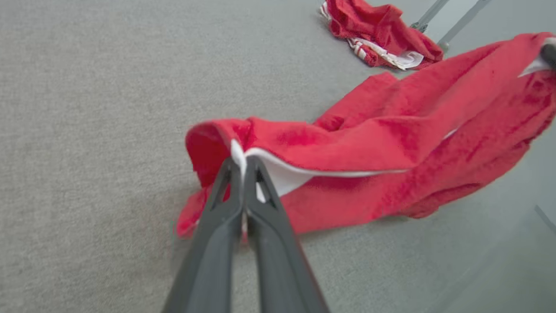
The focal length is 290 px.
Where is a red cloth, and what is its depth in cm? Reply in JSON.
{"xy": [384, 130], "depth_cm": 16.6}
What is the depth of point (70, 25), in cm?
26.6
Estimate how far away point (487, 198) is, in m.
0.362
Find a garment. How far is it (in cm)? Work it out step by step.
Position in the image: (389, 44)
Edges: (358, 57), (399, 10)
Apparent size = √((399 - 358)² + (57 - 10)²) = 62 px
Real size ≈ 8.7 cm
Depth = focal length × real size / apparent size = 290 × 8.7 / 62 = 40.7 cm
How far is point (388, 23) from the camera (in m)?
0.419
